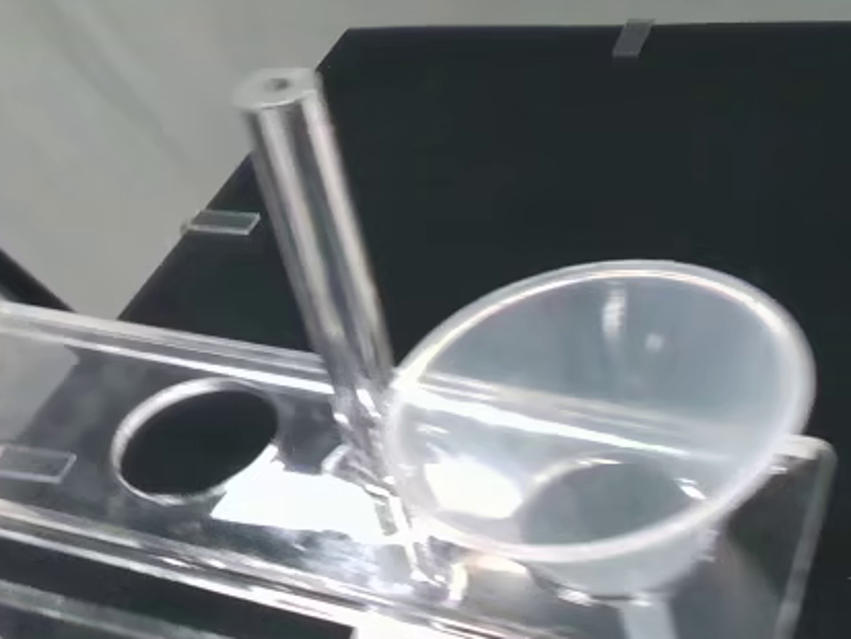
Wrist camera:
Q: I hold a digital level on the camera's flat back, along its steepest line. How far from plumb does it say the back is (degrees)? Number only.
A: 37
